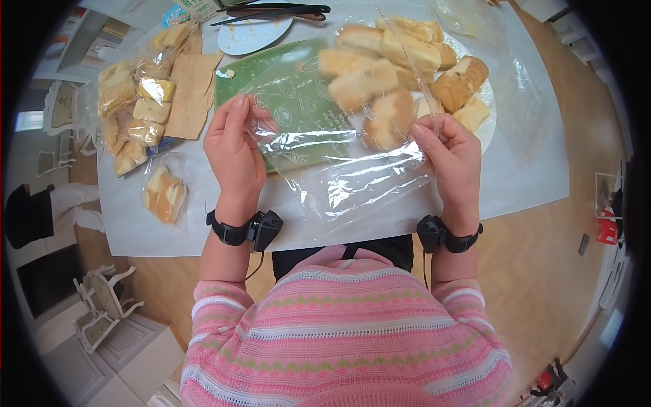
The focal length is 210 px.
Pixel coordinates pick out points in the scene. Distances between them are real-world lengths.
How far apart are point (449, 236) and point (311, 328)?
0.224 m

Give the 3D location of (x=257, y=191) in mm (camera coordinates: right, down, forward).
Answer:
(-80, -21, 246)

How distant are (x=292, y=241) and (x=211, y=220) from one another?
0.514ft

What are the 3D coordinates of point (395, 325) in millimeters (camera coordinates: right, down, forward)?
(75, 123, 185)

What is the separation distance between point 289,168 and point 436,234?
215mm

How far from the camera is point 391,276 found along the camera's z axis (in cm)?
24.1

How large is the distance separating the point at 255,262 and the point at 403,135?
1129 millimetres

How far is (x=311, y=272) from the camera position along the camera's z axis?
0.261m

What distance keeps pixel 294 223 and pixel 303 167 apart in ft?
0.489

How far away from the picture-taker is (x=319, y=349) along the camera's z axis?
6.52 inches

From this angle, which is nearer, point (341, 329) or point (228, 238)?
point (341, 329)

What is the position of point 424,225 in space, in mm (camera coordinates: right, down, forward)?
(141, 23, 266)

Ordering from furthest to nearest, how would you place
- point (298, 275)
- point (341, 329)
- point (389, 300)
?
point (298, 275) → point (389, 300) → point (341, 329)

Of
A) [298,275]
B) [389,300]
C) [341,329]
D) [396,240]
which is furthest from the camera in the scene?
[396,240]

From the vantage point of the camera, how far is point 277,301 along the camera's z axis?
22.4 cm

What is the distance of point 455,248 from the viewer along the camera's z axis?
0.256m

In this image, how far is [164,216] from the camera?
362 mm

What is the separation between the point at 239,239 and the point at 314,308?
142 mm

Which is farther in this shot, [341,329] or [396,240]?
[396,240]

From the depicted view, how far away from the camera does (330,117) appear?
0.206 metres

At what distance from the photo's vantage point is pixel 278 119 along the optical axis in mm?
206

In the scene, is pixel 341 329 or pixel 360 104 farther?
pixel 360 104

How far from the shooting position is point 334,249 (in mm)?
442
